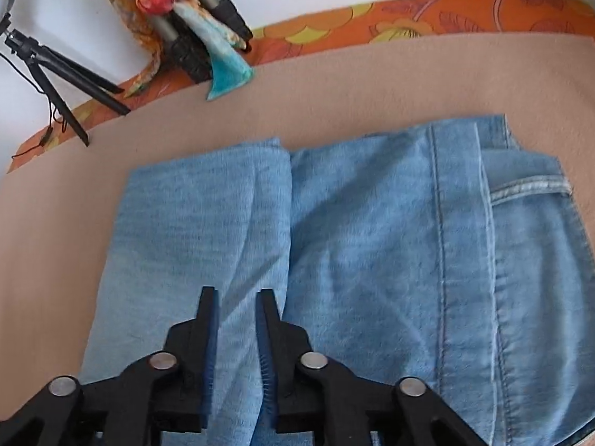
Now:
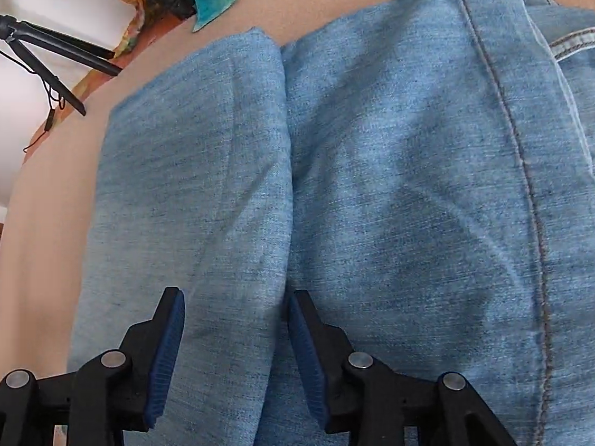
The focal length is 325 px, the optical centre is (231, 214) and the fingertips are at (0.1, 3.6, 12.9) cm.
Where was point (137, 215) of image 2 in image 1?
[158, 269]
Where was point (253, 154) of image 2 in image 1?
[264, 247]
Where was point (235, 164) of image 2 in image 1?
[249, 250]
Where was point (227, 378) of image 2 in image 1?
[236, 399]
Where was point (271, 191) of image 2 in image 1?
[274, 276]
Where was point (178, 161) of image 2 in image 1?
[200, 235]
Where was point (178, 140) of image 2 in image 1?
[202, 219]
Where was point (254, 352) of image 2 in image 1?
[256, 382]
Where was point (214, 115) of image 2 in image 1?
[236, 208]
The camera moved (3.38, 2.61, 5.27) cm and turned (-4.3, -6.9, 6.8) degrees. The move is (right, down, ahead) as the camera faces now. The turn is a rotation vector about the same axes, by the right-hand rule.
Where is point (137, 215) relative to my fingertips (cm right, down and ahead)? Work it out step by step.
In image 1: (158, 269)
Lens distortion: small
Without the rotation = (158, 269) rotated by (4.3, 6.9, -6.8) degrees = (204, 249)
Shift in x = 204 − 137 = 67 px
Pixels from centre = 204 − 231 = -27 px
Depth = (focal length × move right − pixels from centre × move ahead) ÷ shift = (325 × 3.38 − (-27) × 5.27) ÷ 67 = (1098.5 − (-142.29)) ÷ 67 = 1240.79 ÷ 67 = 18.5 cm
Right of the camera ≈ -5.5 cm
Down from the camera ≈ 0.1 cm
Offset = (right, down, depth) − fingertips = (-5.5, 0.1, 18.5) − (0.1, 3.6, 12.9) = (-5.6, -3.5, 5.6) cm
If I closed now, would that point be between the fingertips? no
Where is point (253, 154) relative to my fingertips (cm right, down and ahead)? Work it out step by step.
In image 1: (264, 247)
Lens distortion: small
Without the rotation = (264, 247) rotated by (4.3, 6.9, -6.8) degrees = (306, 216)
Shift in y = 216 − 154 = 62 px
Pixels from centre = 216 − 214 = 2 px
Depth = (focal length × move down − pixels from centre × move ahead) ÷ shift = (325 × 2.61 − 2 × 5.27) ÷ 62 = (848.25 − 10.54) ÷ 62 = 837.71 ÷ 62 = 13.5 cm
Right of the camera = (x − centre x) × depth ÷ focal length = (253 − 231) × 13.5 ÷ 325 = 0.9 cm
Down from the camera = (y − centre y) × depth ÷ focal length = (154 − 214) × 13.5 ÷ 325 = -2.5 cm
Offset = (right, down, depth) − fingertips = (0.9, -2.5, 13.5) − (0.1, 3.6, 12.9) = (0.8, -6.1, 0.6) cm
If I closed now, would that point be between the fingertips? no
